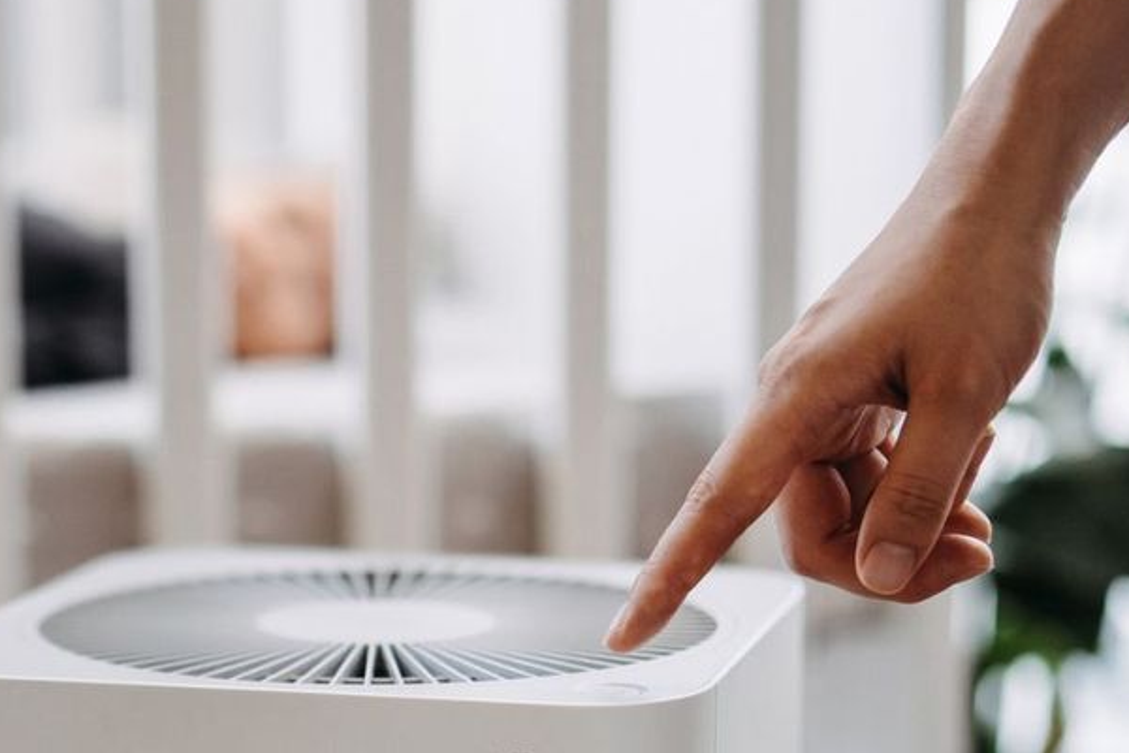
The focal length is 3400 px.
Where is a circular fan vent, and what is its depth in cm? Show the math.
Position in the image: (364, 629)
Edges: (40, 629), (715, 629)
Span in the image = 715 - 40 = 675 px
Physical span ≈ 23.6 cm
Distance = focal length × physical span / span in the image = 3400 × 23.6 / 675 = 118.9 cm
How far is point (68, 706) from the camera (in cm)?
111.9
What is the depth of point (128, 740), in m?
1.114
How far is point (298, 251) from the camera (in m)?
1.961
